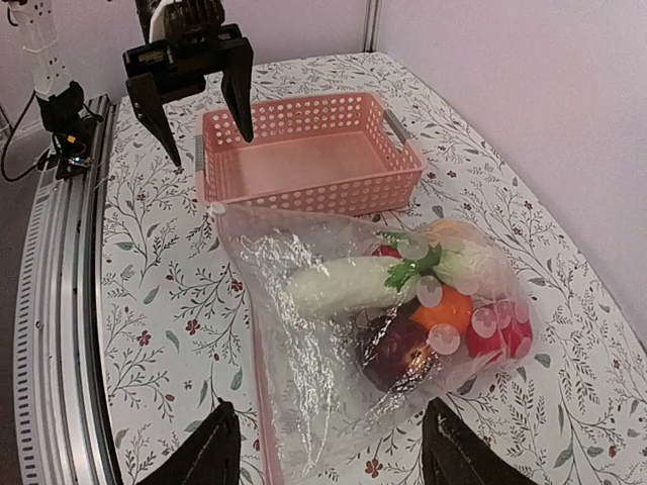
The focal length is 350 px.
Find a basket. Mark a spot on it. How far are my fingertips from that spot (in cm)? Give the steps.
Where the fingertips would meet: at (329, 416), depth ≈ 9.3 cm
Basket: at (321, 156), depth ≈ 55.1 cm
Ahead = object depth − fingertip depth = 55.1 − 9.3 = 45.8 cm
Right of the fingertips ≈ -0.6 cm
Down from the fingertips ≈ -19.0 cm
Straight-line distance = √(ahead² + right² + down²) = √(45.8² + (-0.6)² + (-19.0)²) = 49.6 cm
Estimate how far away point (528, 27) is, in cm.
43.6
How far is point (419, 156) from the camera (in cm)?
44.2
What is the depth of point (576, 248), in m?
0.469
